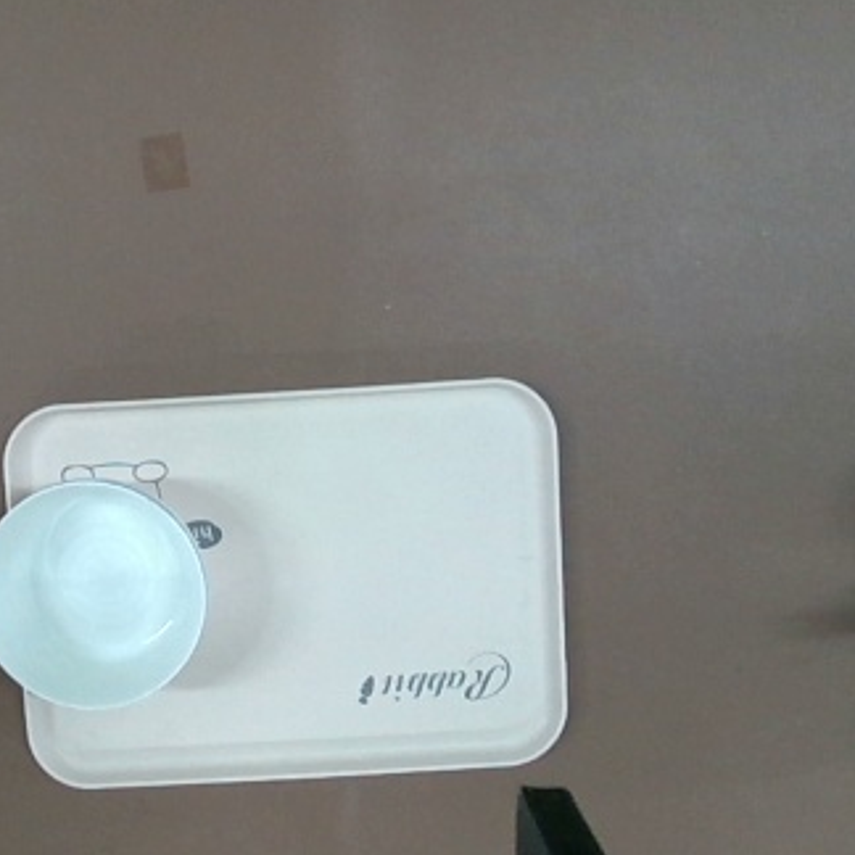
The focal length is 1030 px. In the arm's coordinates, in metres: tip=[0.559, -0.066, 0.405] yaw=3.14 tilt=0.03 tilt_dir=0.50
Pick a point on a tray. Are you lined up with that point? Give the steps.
Tray: pixel (407, 544)
Spot straight below the gripper: (287, 457)
Error right in the image ≈ 0.066 m
Error up in the image ≈ -0.050 m
Image right, in the arm's axes = (cos(yaw), sin(yaw)) = (cos(3.14), sin(3.14)) = (-1.000, 0.002)
Image up, in the arm's axes = (-sin(yaw), cos(yaw)) = (-0.002, -1.000)
Move = error right × image right + error up × image up = 0.066 × (-1.000, 0.002) + (-0.050) × (-0.002, -1.000) = (-0.066, 0.050) m
Target = tip + move = (0.559, -0.066) + (-0.066, 0.050) = (0.493, -0.016) m
Length of the move = √((-0.066)² + 0.050²) = 0.083 m
Lined up (within 0.02 m)? 0.083 ≥ 0.02, so no
